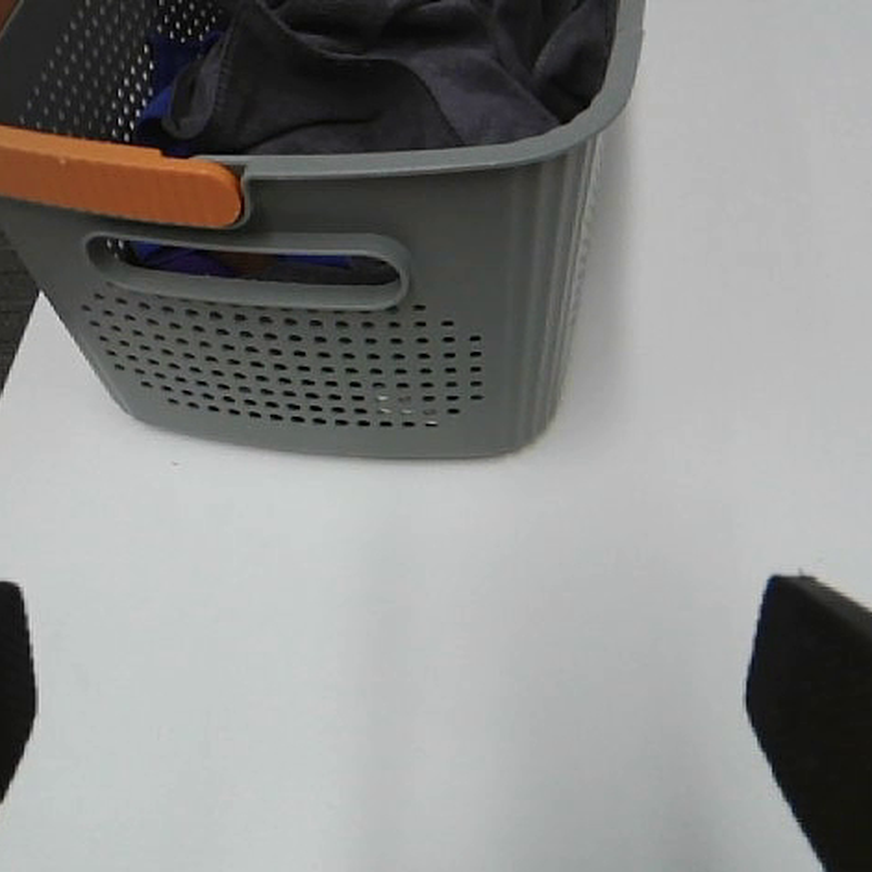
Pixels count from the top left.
how should the end effector move to reach the orange handle, relative to itself
Answer in a sentence. 10.3 centimeters to the left, 3.7 centimeters up and 20.7 centimeters forward to get there.
How deep is the grey perforated plastic basket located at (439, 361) relative to the fingertips, in the gripper's pointing direction? Tell me briefly. 25.1 centimeters forward.
Where does the grey perforated plastic basket sit, left or right, with respect to the gripper? Answer in a sentence. I'd say right.
